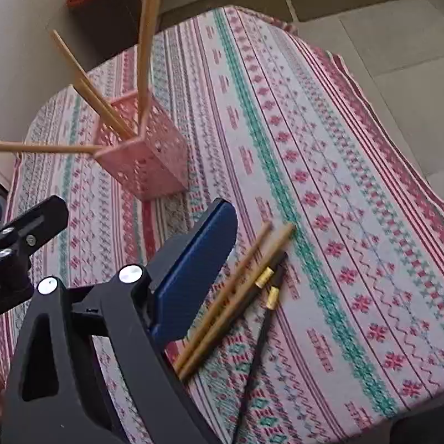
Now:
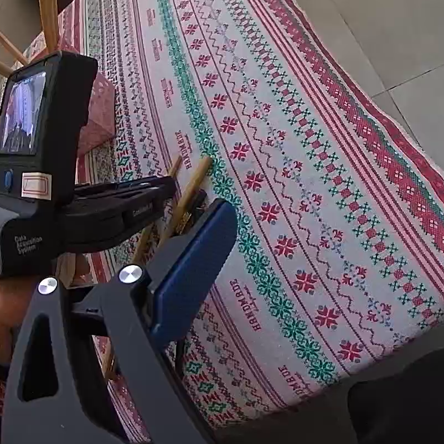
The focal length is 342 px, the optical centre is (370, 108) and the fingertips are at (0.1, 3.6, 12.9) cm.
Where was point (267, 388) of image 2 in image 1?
[331, 421]
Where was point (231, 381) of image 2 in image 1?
[296, 416]
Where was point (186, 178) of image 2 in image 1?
[268, 240]
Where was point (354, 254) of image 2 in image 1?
[420, 311]
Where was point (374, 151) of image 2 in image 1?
[438, 231]
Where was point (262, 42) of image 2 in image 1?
[340, 129]
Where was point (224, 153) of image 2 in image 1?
[306, 223]
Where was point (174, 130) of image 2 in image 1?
[254, 195]
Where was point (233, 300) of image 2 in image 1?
[309, 346]
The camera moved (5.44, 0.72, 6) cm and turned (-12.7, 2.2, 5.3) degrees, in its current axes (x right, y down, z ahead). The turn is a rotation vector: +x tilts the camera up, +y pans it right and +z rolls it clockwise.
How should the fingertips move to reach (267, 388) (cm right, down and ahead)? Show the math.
Match in image 1: (331, 421)
Lens distortion: too large to triangulate
Depth ~ 16.9 cm
Right of the camera ~ -7.1 cm
Down from the camera ~ 19.4 cm
From the fingertips = (right, down, depth) - fingertips = (-7.1, 19.4, 16.9) - (0.1, 3.6, 12.9) = (-7.2, 15.8, 4.0) cm
If I closed now, would that point be between the fingertips? no
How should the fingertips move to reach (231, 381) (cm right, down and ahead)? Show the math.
Match in image 1: (296, 416)
Lens distortion: too large to triangulate
Depth ~ 17.0 cm
Right of the camera ~ -10.0 cm
Down from the camera ~ 19.6 cm
From the fingertips = (right, down, depth) - fingertips = (-10.0, 19.6, 17.0) - (0.1, 3.6, 12.9) = (-10.1, 16.0, 4.1) cm
If I closed now, would that point be between the fingertips? no
